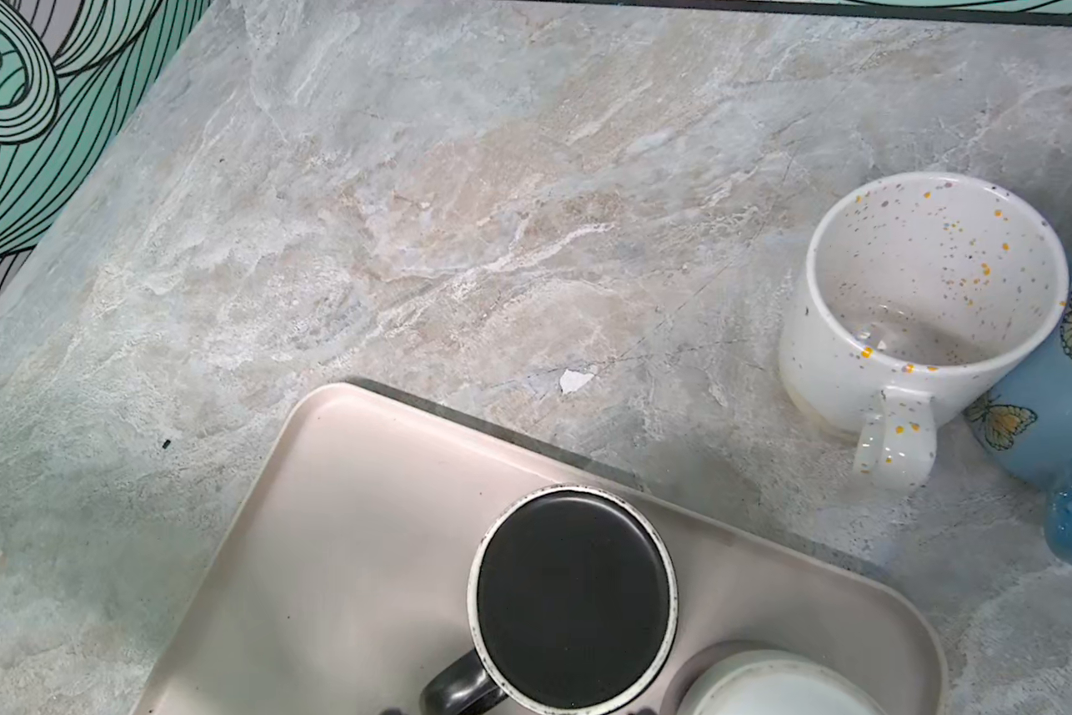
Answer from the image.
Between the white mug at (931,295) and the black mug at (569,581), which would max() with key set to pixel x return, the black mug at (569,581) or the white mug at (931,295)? the white mug
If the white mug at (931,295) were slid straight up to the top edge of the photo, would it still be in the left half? no
